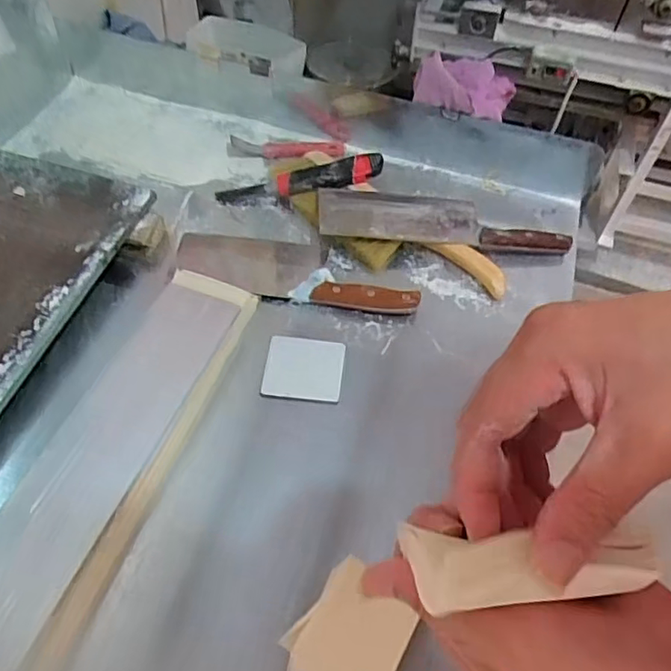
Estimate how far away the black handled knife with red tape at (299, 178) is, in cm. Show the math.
Edges: (220, 203), (384, 160)
True size ≈ 22.6 cm
Size in the image = √((384 - 220)² + (203 - 160)²) = 170 px
Focal length ≈ 570 px
Depth = focal length × true size / size in the image = 570 × 22.6 / 170 = 75.8 cm
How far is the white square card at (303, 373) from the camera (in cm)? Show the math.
Edges: (264, 365), (342, 374)
True size ≈ 8.4 cm
Size in the image = √((342 - 264)² + (374 - 365)²) = 79 px
Depth = focal length × true size / size in the image = 570 × 8.4 / 79 = 60.6 cm
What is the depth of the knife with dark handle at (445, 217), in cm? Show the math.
Edges: (318, 211), (570, 237)
True size ≈ 32.8 cm
Size in the image = √((570 - 318)² + (237 - 211)²) = 253 px
Depth = focal length × true size / size in the image = 570 × 32.8 / 253 = 73.9 cm
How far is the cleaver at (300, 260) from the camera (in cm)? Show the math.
Edges: (177, 253), (420, 292)
True size ≈ 29.4 cm
Size in the image = √((420 - 177)² + (292 - 253)²) = 246 px
Depth = focal length × true size / size in the image = 570 × 29.4 / 246 = 68.1 cm
